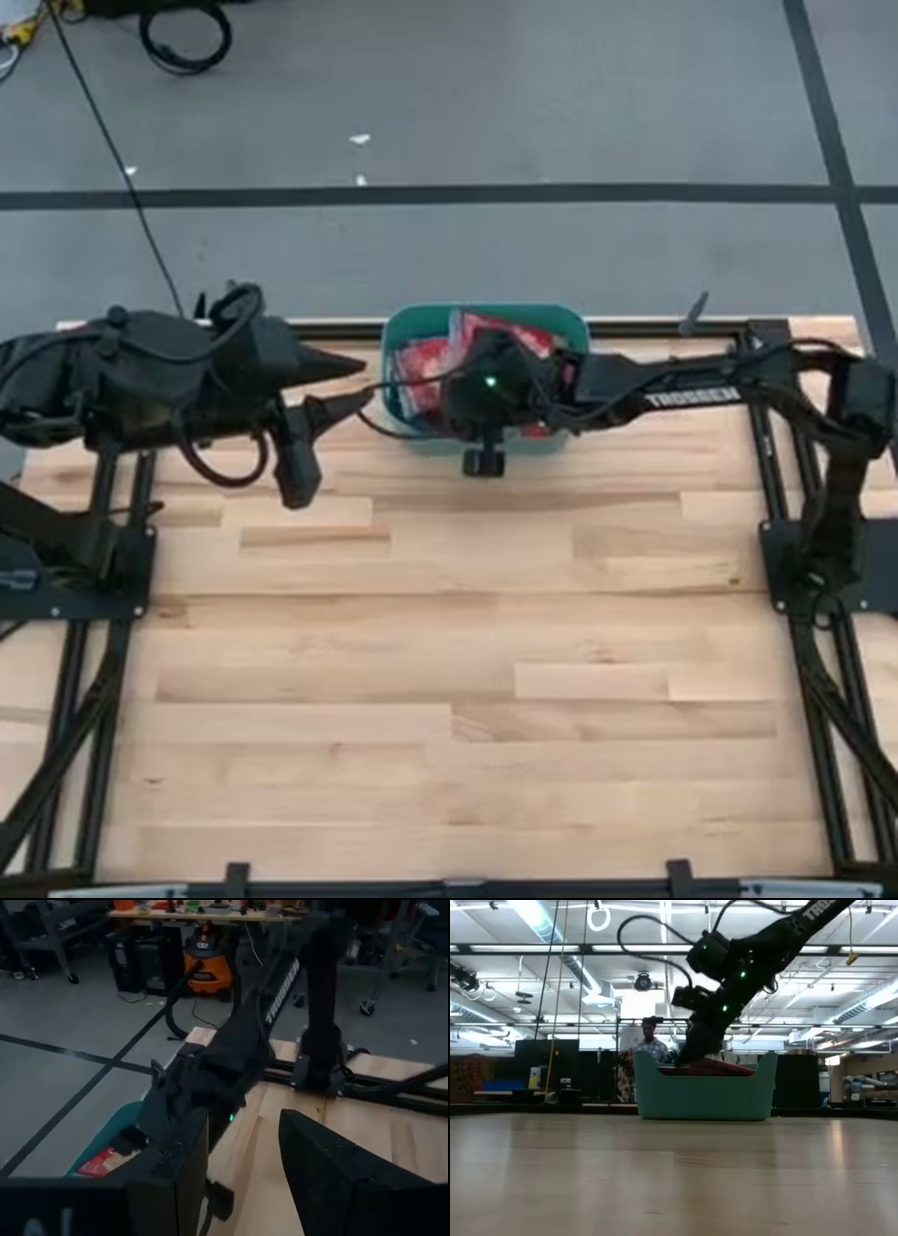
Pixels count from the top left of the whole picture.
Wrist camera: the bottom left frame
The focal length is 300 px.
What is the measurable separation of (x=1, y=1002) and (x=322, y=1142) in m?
3.852

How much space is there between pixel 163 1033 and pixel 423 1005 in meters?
2.384

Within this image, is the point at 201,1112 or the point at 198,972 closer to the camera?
the point at 201,1112

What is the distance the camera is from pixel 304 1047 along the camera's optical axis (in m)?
0.672

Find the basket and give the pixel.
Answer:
(122, 1124)

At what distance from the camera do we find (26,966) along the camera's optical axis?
3429mm

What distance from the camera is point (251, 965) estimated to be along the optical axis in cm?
342.5

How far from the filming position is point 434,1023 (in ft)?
8.396

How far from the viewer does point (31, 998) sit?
312.8cm

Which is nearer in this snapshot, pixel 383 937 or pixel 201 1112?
pixel 201 1112

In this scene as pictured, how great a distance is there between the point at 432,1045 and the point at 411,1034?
17.8 centimetres

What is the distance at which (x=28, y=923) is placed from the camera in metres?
3.332

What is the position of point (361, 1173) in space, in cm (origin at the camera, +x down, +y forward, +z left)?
(2.2, 6.2, -2.8)

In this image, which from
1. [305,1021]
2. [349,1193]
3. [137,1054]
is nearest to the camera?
[349,1193]

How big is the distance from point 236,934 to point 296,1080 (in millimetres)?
2625

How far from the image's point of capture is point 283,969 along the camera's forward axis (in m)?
0.386

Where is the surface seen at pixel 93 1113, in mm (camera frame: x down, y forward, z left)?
(283, 1866, 812)

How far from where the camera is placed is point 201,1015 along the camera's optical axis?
2.782 m
